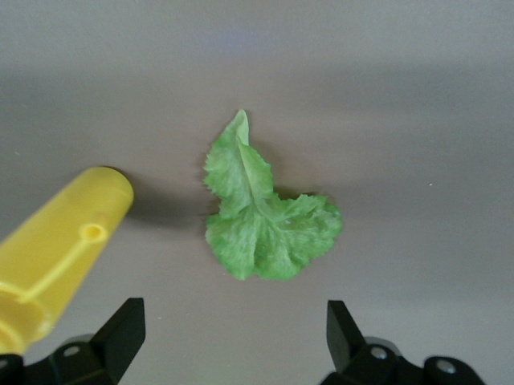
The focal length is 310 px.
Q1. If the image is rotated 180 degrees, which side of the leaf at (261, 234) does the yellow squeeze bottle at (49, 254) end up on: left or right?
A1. right

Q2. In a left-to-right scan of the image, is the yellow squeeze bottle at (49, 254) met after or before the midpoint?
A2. before

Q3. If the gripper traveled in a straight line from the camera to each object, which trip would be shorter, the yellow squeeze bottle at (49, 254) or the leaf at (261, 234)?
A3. the yellow squeeze bottle

